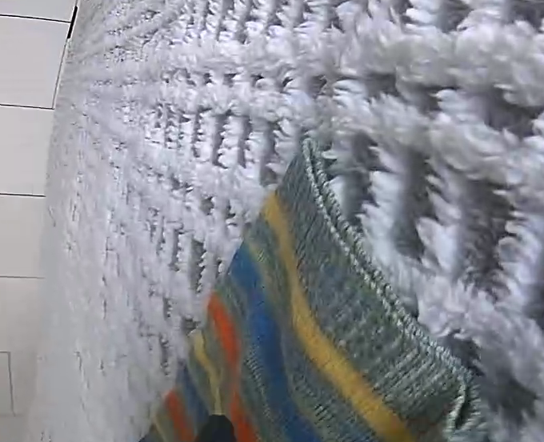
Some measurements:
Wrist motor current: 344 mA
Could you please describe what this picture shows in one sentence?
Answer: A striped, ribbed-edge knitted item that looks like a sock lies on a fluffy white textured surface, with pale tiles along the left side.
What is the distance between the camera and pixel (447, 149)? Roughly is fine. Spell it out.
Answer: One hundred one millimetres
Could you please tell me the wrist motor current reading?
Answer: The wrist motor current is 344 mA.
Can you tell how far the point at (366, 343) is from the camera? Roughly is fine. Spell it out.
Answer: One hundred sixteen millimetres
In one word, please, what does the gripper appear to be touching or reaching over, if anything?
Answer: Fabric
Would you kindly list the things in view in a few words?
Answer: Striped knitted item, fluffy white surface, pale tiles, dark tip
